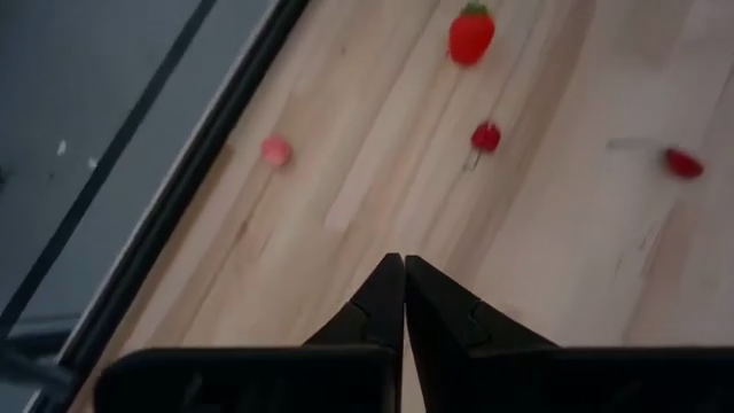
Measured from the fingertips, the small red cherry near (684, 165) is 0.305 m away.
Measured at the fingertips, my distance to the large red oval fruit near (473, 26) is 0.296 m.
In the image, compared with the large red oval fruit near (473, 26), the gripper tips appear lower.
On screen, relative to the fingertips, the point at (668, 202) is higher.
